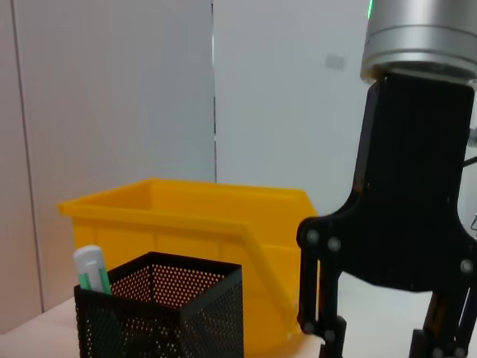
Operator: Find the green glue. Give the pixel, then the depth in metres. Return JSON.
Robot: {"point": [93, 270], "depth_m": 0.279}
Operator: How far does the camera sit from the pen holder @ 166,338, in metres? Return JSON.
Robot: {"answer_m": 0.262}
